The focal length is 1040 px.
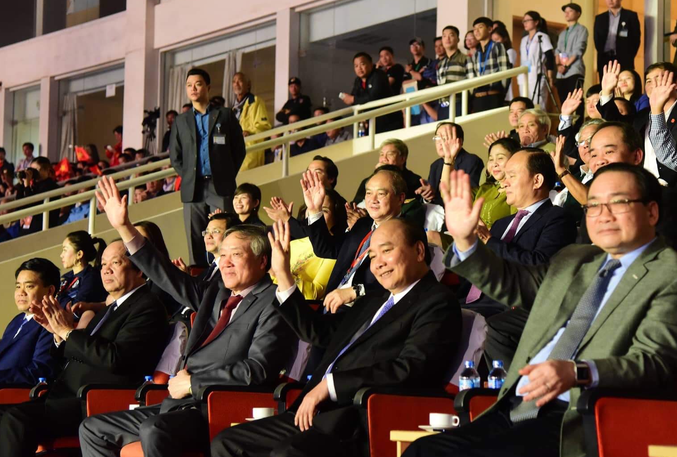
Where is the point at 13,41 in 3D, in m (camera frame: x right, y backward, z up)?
(-6.09, -19.64, 3.51)

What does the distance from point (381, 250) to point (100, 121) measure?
50.0 feet

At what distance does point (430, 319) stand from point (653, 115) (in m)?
2.07

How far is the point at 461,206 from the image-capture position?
3158 millimetres

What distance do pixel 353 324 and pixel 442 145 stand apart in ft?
10.4

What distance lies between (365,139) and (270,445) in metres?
7.43

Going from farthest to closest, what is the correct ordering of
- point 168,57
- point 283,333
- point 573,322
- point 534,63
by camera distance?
point 168,57
point 534,63
point 283,333
point 573,322

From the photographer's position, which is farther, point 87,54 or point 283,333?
point 87,54

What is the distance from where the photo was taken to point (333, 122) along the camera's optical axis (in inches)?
402

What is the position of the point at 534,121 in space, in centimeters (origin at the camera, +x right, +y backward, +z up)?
(133, -707, 72)

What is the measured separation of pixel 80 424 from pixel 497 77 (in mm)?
6688

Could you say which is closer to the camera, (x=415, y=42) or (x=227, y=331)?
(x=227, y=331)

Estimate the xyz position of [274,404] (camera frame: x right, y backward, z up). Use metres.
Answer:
(-0.26, -4.27, -0.72)

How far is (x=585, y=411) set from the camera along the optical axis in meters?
2.66

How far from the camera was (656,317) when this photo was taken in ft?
9.30

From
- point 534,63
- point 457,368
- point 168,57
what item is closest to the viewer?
point 457,368

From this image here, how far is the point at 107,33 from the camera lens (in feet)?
56.9

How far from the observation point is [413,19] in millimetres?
13423

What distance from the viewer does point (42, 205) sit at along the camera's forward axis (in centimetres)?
889

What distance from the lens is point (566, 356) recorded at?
3.01m

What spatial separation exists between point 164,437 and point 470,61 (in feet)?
24.3

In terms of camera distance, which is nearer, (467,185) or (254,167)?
(467,185)

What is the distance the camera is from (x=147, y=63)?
54.3ft
